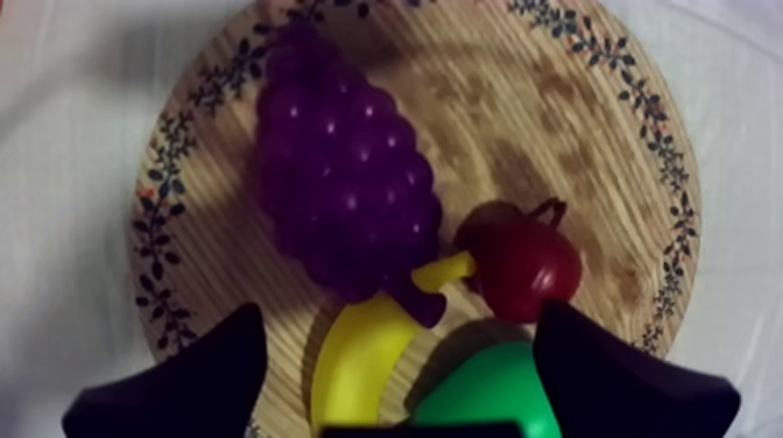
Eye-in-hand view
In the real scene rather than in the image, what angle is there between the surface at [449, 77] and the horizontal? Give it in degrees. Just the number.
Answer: 7
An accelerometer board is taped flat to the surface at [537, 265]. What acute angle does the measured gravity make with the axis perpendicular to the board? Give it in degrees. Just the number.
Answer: 21
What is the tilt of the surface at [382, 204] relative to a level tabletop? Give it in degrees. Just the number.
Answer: 3
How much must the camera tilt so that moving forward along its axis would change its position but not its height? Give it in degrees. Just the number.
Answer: 77
